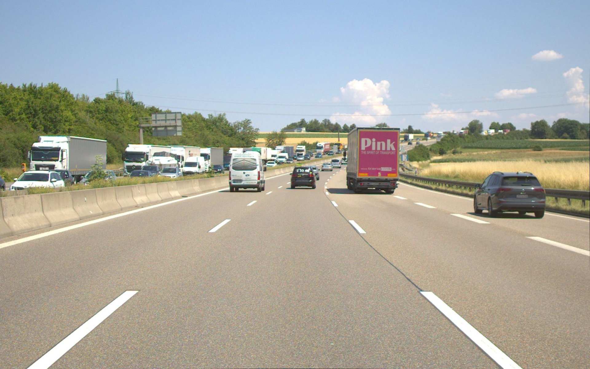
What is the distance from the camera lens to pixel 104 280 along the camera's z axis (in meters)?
14.0

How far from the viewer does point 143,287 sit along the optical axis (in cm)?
1313

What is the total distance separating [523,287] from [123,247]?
27.1ft

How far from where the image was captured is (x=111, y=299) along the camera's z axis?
11972 mm

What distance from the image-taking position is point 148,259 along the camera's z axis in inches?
671

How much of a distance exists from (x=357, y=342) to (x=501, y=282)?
5.52m

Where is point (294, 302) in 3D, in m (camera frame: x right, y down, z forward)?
(0.01, 1.36, 11.85)

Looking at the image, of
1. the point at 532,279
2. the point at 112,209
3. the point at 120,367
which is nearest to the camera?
the point at 120,367

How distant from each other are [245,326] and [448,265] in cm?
705

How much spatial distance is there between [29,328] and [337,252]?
9548 millimetres

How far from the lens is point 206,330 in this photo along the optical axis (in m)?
9.88

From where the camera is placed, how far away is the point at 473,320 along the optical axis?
10609 mm

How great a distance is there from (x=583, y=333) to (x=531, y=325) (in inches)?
21.9

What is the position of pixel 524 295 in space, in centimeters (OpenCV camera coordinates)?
(280, 139, 1276)

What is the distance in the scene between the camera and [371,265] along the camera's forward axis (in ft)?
53.6

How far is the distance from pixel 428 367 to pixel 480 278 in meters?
6.91

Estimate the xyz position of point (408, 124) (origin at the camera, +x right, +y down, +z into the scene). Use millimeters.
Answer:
(6772, -3298, 61940)

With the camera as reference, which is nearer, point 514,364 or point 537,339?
point 514,364

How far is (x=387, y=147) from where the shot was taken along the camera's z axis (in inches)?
2440

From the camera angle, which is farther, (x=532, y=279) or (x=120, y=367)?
(x=532, y=279)

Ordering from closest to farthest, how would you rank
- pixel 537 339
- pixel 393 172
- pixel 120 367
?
pixel 120 367 < pixel 537 339 < pixel 393 172

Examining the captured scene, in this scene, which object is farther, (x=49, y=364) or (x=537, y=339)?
(x=537, y=339)

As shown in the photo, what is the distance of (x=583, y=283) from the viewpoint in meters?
14.2
